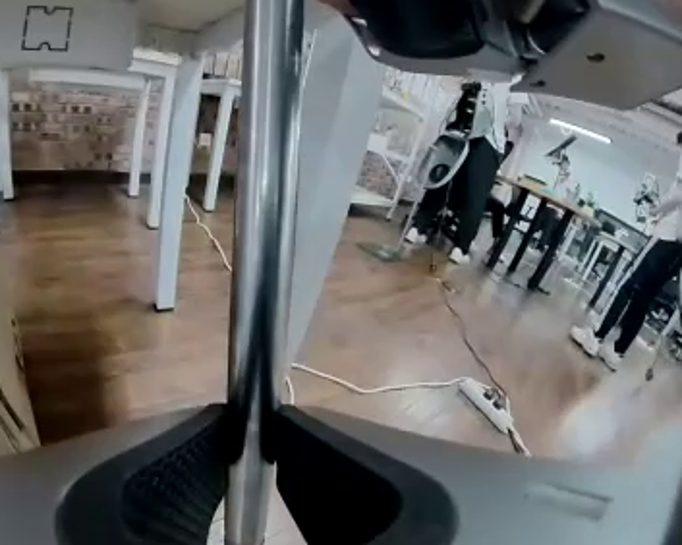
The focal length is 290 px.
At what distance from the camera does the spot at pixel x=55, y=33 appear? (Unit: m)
0.203 m

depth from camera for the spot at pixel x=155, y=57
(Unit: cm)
74.3 cm

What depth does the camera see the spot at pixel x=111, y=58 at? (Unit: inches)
10.7 in

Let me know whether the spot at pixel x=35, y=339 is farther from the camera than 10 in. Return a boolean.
True

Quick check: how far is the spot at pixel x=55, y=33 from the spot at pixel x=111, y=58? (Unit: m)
0.094 m

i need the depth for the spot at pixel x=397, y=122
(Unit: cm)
284.6 cm

